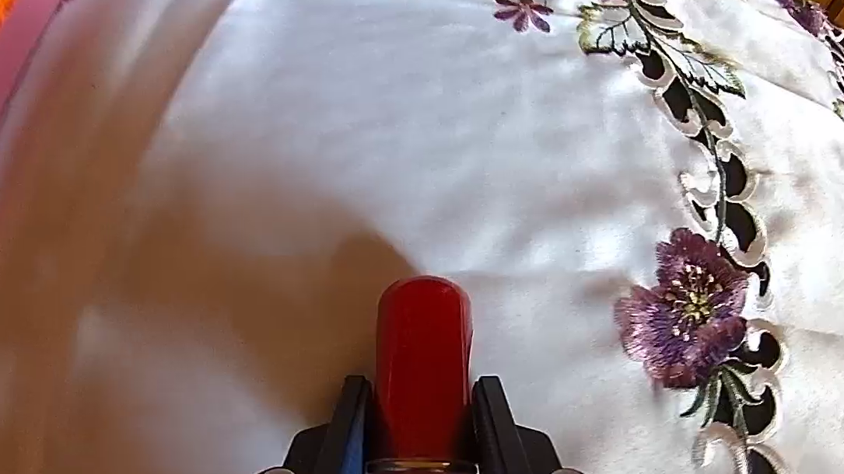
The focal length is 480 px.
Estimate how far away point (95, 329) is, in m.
0.126
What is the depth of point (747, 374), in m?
0.137
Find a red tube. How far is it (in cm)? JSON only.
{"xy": [424, 404], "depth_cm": 10.9}
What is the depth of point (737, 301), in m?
0.149
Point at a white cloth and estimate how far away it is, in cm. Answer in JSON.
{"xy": [354, 93], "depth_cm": 17.1}
